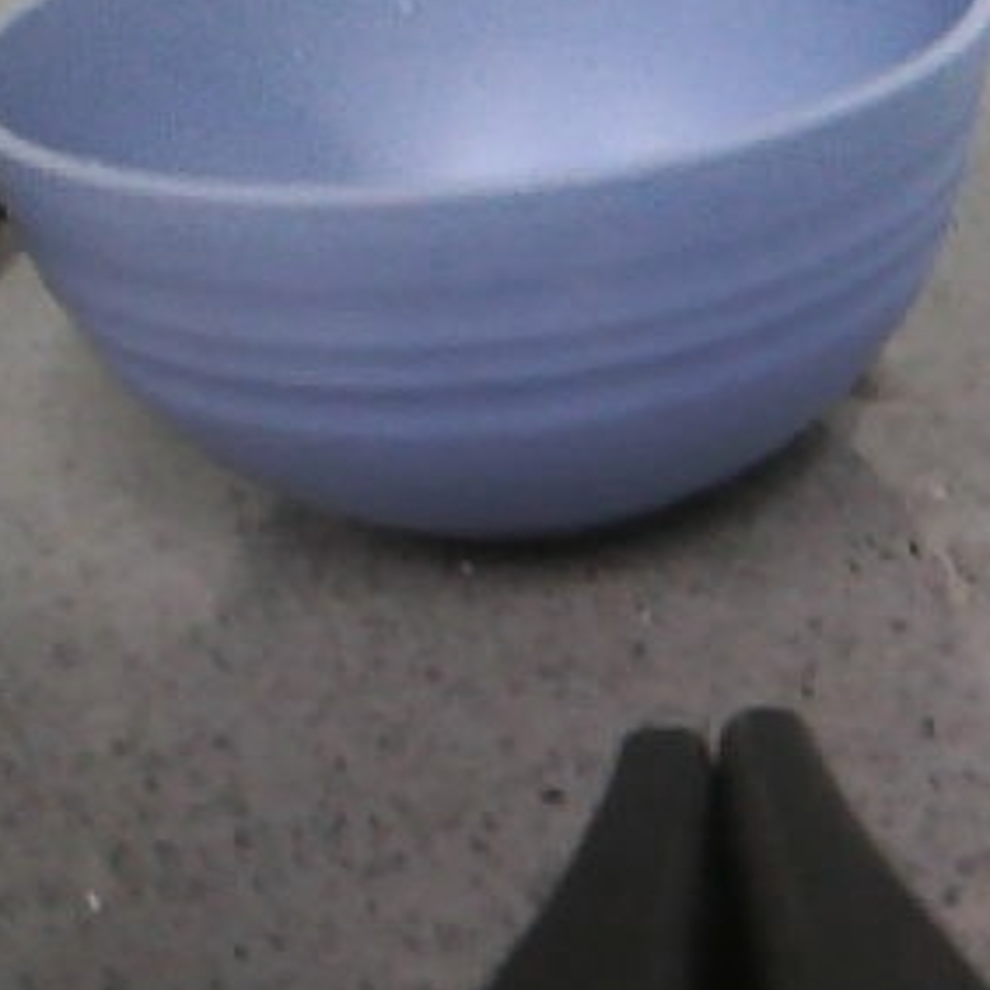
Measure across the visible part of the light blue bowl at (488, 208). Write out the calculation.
Actual span ~ 12.0 cm
Opposite edges: (33, 251), (964, 167)
Span in the image = sqrt((964 - 33)**2 + (251 - 167)**2) = 935 px
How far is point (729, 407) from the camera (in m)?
0.22
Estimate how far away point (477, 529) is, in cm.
23.5
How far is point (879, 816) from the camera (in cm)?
20.4
